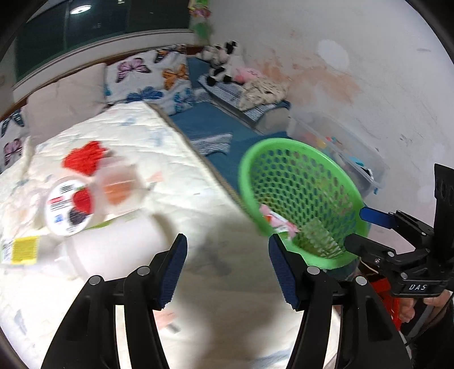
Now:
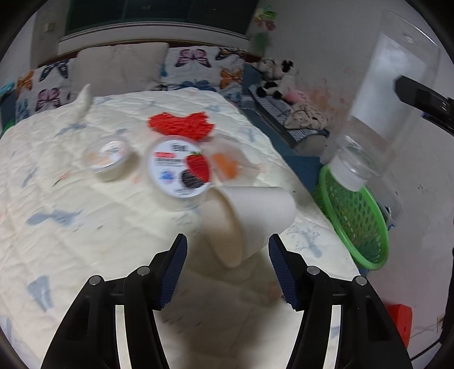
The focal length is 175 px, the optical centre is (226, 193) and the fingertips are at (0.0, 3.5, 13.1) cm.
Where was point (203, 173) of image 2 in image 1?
[86, 206]
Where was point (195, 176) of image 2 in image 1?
[79, 211]
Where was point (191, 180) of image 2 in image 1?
[75, 217]
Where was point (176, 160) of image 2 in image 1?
[64, 202]
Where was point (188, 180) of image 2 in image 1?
[74, 218]
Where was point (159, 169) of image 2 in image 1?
[54, 214]
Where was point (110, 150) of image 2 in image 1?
[33, 204]
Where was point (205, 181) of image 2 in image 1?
[87, 214]
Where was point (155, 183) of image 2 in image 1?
[52, 227]
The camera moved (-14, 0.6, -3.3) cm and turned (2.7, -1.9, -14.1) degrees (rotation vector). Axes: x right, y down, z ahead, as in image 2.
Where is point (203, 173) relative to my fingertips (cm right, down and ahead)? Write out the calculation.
Match in image 1: (86, 206)
Lens distortion: too large to triangulate
Depth by eye ≈ 20.2 cm
Right of the camera = (x − centre x) × depth / focal length = (203 − 226) × 20.2 / 175 = -2.7 cm
Down from the camera = (y − centre y) × depth / focal length = (173 − 193) × 20.2 / 175 = -2.3 cm
Offset = (right, down, depth) − fingertips = (-2.7, -2.3, 20.2) − (0.0, 3.5, 13.1) = (-2.7, -5.8, 7.1) cm
Between the fingers? no
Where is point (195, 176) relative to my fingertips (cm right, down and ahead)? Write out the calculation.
Match in image 1: (79, 211)
Lens distortion: too large to triangulate
Depth by eye ≈ 19.4 cm
Right of the camera = (x − centre x) × depth / focal length = (195 − 226) × 19.4 / 175 = -3.4 cm
Down from the camera = (y − centre y) × depth / focal length = (176 − 193) × 19.4 / 175 = -1.9 cm
Offset = (right, down, depth) − fingertips = (-3.4, -1.9, 19.4) − (0.0, 3.5, 13.1) = (-3.4, -5.4, 6.3) cm
Between the fingers? no
